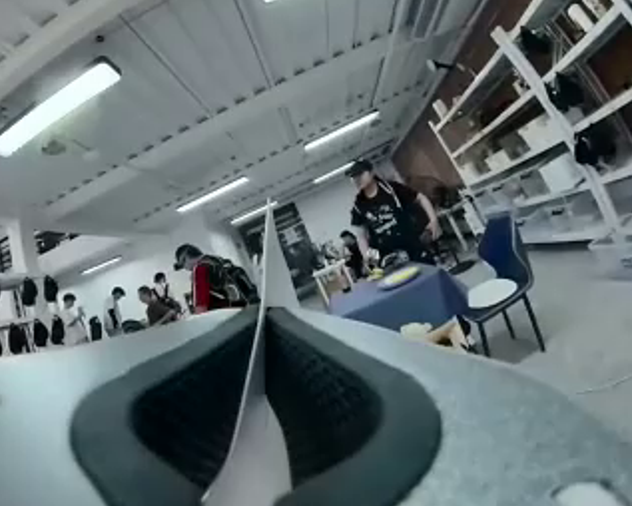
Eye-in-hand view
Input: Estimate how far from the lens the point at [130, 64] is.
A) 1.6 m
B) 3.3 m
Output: A
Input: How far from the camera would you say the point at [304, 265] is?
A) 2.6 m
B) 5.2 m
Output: B
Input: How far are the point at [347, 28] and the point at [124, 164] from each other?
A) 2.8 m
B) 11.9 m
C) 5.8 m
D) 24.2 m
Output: A
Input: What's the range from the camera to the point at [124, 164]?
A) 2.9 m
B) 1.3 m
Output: A
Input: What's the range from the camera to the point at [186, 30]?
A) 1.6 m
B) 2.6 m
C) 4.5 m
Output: A
